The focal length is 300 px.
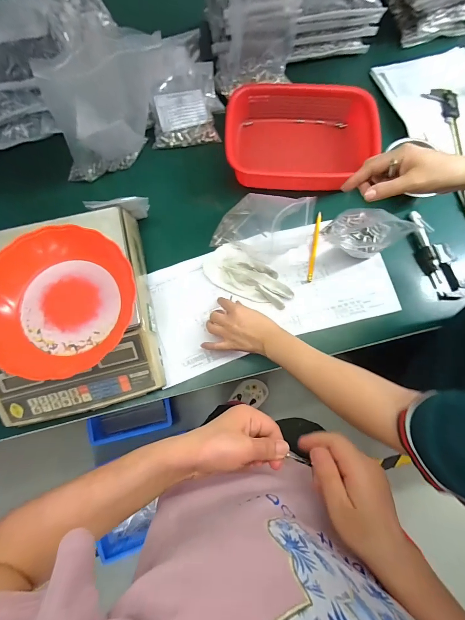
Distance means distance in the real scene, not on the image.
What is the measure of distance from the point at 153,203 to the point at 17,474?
131.1 centimetres

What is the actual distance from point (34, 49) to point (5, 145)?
0.19 meters

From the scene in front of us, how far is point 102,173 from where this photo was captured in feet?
2.03

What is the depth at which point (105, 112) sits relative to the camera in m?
0.54

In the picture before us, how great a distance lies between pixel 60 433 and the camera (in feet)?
4.60

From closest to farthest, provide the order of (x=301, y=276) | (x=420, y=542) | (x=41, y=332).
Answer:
(x=41, y=332)
(x=301, y=276)
(x=420, y=542)

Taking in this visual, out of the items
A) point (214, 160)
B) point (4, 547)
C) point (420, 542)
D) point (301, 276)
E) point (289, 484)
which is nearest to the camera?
point (4, 547)

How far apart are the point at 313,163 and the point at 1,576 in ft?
2.38

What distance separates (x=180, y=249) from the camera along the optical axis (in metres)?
0.70

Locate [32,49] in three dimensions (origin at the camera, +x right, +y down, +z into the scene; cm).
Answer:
(-34.7, -45.2, 52.5)

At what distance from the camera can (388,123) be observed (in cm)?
63.1

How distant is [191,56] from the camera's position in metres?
0.63

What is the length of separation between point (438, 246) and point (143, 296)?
0.55m

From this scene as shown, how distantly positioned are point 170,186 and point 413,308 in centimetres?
56.9

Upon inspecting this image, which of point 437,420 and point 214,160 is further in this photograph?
point 214,160

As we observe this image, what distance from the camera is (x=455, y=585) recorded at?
1461 mm

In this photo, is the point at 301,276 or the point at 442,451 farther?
the point at 301,276

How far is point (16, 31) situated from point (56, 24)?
0.221ft

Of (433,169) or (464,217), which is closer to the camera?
(433,169)

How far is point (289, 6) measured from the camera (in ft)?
1.81

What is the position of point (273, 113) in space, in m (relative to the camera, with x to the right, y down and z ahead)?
(0.088, -0.421, 0.648)

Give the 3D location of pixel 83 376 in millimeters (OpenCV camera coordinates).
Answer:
(-235, 105, 478)

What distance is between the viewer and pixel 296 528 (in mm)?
241
